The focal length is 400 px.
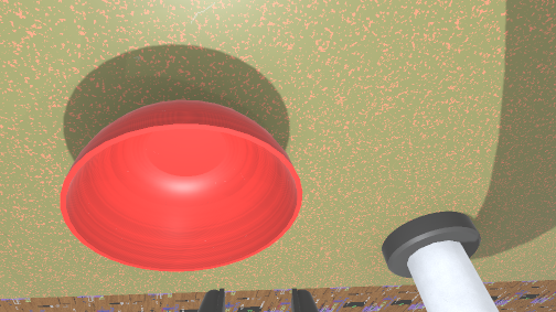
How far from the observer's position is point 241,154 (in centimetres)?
27.0

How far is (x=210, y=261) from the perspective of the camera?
274 millimetres

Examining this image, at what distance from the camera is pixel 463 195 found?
0.36 metres

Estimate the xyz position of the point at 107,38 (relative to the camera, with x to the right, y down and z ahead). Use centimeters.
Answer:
(-8.7, -6.0, 20.2)

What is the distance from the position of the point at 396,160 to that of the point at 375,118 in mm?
52

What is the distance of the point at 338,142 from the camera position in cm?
28.6

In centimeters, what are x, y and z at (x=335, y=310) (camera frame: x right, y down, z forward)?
(38.8, 104.2, 271.8)

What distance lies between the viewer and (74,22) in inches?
7.61

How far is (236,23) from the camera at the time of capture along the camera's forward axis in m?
0.21

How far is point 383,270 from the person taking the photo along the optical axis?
1.451 feet

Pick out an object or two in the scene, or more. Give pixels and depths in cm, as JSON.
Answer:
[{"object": "bowl", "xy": [181, 189], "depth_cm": 28.3}]

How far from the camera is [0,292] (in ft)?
1.16

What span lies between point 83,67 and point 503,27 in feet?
0.78

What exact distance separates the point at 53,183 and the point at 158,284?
0.543ft

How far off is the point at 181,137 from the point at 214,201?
5.8 centimetres
